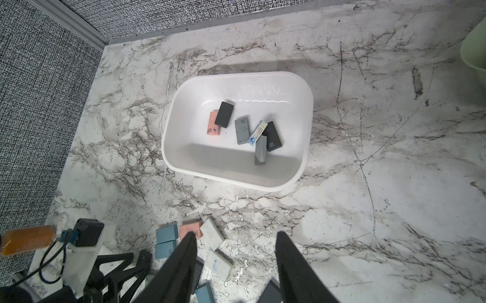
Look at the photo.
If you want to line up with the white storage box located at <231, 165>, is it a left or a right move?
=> left
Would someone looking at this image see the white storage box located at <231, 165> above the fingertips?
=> yes
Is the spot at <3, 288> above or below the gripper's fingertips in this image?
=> below
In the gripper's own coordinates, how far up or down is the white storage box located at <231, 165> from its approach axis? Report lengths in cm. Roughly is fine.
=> down 8cm
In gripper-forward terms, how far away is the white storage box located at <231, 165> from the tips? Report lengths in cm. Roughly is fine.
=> 21cm
